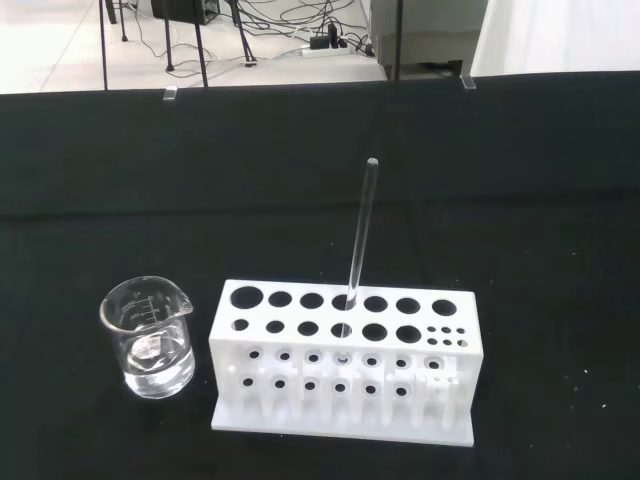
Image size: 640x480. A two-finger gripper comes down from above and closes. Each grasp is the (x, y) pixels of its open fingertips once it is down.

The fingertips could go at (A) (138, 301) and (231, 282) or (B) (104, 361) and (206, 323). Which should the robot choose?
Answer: B

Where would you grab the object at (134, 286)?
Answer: [[98, 341], [200, 309]]

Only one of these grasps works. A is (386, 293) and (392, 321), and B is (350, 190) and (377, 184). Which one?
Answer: B

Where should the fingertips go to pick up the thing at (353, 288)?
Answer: [[353, 181], [354, 210]]

